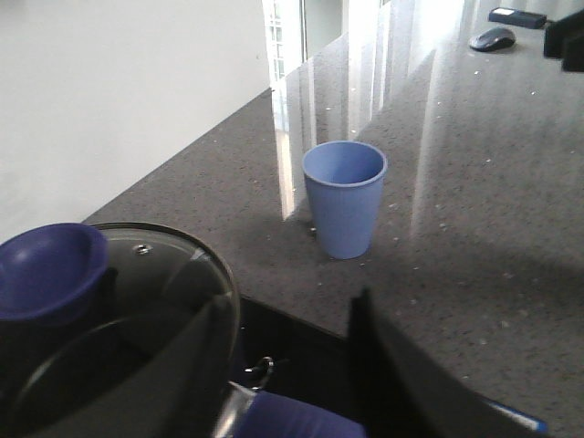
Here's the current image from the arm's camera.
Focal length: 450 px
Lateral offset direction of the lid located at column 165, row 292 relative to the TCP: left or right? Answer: Left.
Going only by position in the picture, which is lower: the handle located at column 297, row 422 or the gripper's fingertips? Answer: The handle located at column 297, row 422.
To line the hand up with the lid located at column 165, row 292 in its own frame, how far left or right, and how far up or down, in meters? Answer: 0.072 meters to the left, then 0.070 meters down.
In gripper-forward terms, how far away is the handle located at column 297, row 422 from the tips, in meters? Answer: 0.052 meters.
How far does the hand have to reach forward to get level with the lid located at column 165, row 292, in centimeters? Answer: 13.1 centimeters.
